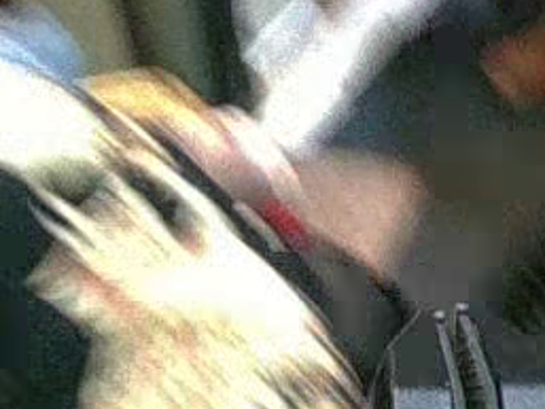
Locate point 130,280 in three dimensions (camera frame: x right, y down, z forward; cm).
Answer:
(-3.9, 2.2, 24.7)

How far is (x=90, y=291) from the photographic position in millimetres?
240

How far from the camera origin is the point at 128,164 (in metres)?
0.28

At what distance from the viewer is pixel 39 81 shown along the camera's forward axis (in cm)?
28.4

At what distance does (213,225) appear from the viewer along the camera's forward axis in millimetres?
277

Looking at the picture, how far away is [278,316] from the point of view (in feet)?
0.83

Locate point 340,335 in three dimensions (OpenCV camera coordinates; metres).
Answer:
(0.021, 0.040, 0.259)

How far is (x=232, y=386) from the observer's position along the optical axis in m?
0.23

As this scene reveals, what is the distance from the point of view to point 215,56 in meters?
1.15

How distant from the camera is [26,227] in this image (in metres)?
0.24

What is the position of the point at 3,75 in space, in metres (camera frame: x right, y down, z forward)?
(-0.083, -0.040, 0.279)

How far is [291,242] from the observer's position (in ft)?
0.96
